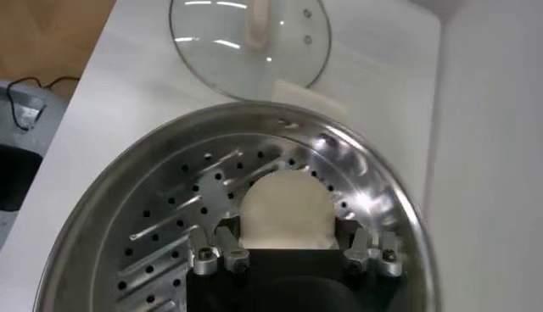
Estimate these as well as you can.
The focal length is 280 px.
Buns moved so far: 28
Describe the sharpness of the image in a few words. Slightly soft and low-resolution
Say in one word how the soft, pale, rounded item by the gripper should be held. Gently
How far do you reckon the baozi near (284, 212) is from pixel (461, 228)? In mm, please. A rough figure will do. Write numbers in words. Three hundred fifty-six millimetres.
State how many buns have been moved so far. So far, 28 buns have been moved.
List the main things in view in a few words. Metal steamer, glass lid, pale bun, gripper, white table
